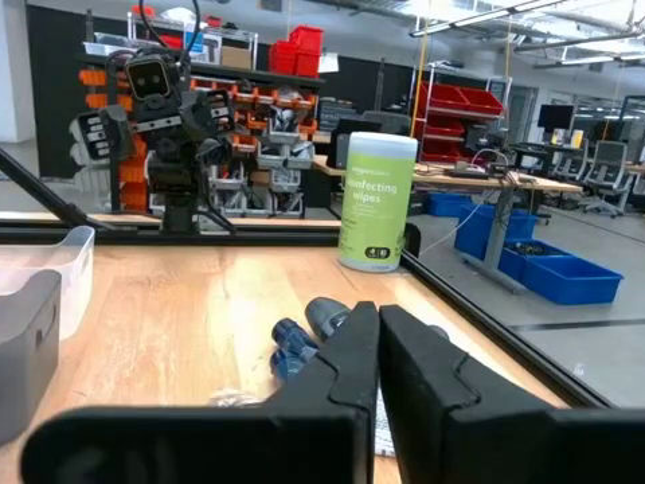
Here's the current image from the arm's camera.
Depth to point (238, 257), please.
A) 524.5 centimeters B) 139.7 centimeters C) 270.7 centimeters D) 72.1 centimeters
D) 72.1 centimeters

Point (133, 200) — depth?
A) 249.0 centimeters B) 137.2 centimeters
A) 249.0 centimeters

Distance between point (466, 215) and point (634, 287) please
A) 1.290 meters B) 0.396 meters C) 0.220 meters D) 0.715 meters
A) 1.290 meters

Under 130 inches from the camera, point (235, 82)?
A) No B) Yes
B) Yes

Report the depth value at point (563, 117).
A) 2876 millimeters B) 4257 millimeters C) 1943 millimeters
B) 4257 millimeters

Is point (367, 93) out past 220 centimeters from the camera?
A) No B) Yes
B) Yes

